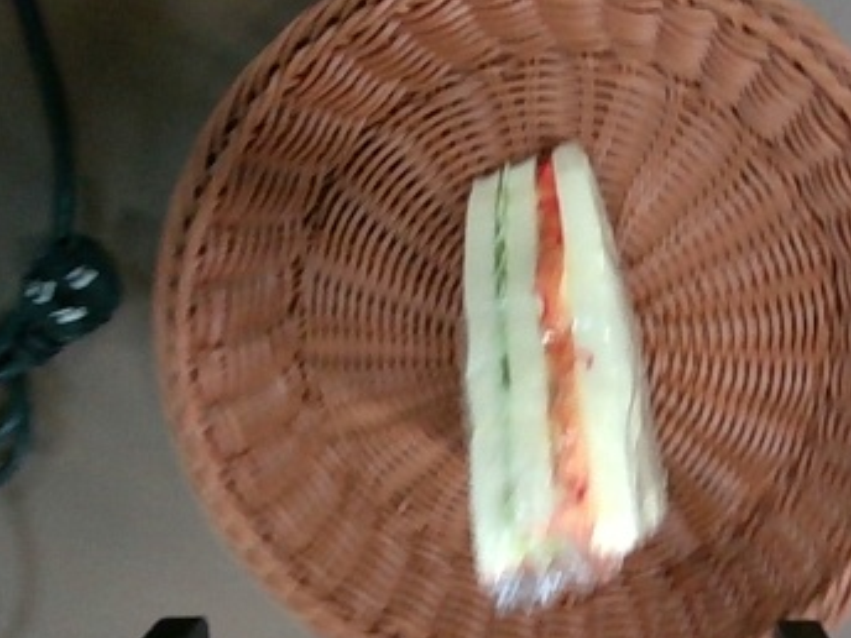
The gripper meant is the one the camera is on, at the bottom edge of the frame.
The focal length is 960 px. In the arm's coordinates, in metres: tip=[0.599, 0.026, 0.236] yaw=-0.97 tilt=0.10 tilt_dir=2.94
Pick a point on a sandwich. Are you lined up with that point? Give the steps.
Sandwich: pixel (560, 374)
Going straight down, the gripper lands at: (560, 392)
Offset right in the picture ≈ 0.000 m
Offset up in the picture ≈ 0.005 m
Picture right, in the arm's axes = (cos(yaw), sin(yaw)) = (cos(-0.97), sin(-0.97)) = (0.565, -0.825)
Picture up, in the arm's axes = (-sin(yaw), cos(yaw)) = (0.825, 0.565)
Move = offset right * picture right + offset up * picture up = 0.000 * (0.565, -0.825) + 0.005 * (0.825, 0.565) = (0.004, 0.003) m
Target = tip + move = (0.599, 0.026) + (0.004, 0.003) = (0.603, 0.029) m
Distance to move = sqrt(0.004^2 + 0.003^2) = 0.005 m
Lined up (within 0.02 m)? 0.005 < 0.02, so yes
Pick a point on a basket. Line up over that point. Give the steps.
Basket: pixel (812, 166)
Going straight down, the gripper lands at: (560, 392)
Offset right in the picture ≈ 0.087 m
Offset up in the picture ≈ 0.064 m
Picture right, in the arm's axes = (cos(yaw), sin(yaw)) = (cos(-0.97), sin(-0.97)) = (0.565, -0.825)
Picture up, in the arm's axes = (-sin(yaw), cos(yaw)) = (0.825, 0.565)
Move = offset right * picture right + offset up * picture up = 0.087 * (0.565, -0.825) + 0.064 * (0.825, 0.565) = (0.102, -0.036) m
Target = tip + move = (0.599, 0.026) + (0.102, -0.036) = (0.701, -0.010) m
Distance to move = sqrt(0.102^2 + (-0.036)^2) = 0.108 m
Lined up before moving (within 0.02 m)? 0.108 >= 0.02, so no
